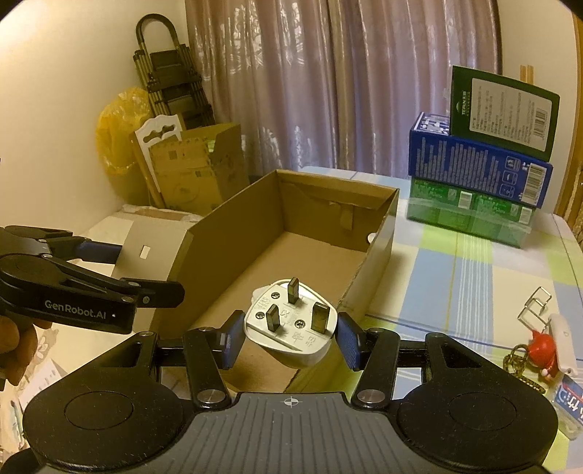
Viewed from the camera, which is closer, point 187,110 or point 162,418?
point 162,418

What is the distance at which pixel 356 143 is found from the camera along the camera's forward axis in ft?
4.712

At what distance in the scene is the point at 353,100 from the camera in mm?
1270

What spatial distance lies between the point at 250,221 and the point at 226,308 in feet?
0.468

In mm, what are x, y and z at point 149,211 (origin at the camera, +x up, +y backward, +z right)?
(222, -1319, -761)

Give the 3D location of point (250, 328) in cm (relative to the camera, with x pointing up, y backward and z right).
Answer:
(-3.7, -13.1, -2.0)

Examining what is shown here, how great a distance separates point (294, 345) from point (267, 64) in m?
1.701

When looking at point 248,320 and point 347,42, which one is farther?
point 347,42

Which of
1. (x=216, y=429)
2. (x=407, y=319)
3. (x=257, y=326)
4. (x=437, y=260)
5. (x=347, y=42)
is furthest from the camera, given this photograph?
(x=347, y=42)

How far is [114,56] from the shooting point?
3.430 ft

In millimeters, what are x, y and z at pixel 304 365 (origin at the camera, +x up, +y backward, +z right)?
(-56, -127, 7)

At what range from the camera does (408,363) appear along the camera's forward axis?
85 mm

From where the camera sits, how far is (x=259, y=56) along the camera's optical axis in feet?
4.361

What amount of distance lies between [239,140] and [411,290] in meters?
1.093

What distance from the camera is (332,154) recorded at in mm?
1572

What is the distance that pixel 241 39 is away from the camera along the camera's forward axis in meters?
1.287

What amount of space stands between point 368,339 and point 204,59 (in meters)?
2.076

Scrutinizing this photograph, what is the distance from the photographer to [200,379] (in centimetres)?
6.5

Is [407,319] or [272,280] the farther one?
[272,280]

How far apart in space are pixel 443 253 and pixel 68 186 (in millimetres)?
1675

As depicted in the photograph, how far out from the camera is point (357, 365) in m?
0.097

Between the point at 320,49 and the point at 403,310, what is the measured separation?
145.3 cm

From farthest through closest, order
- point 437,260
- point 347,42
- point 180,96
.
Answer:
1. point 180,96
2. point 347,42
3. point 437,260
